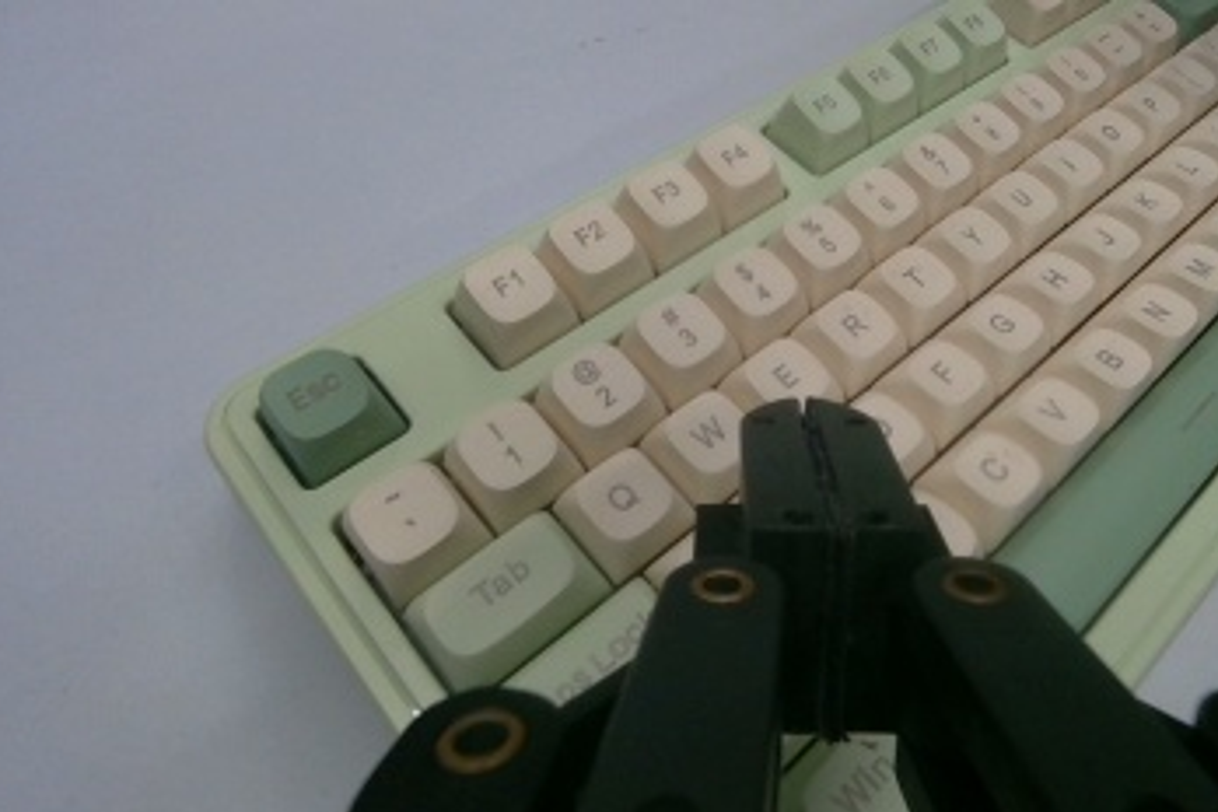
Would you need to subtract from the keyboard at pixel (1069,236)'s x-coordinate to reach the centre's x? yes
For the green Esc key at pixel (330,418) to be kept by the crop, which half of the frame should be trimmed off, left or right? right
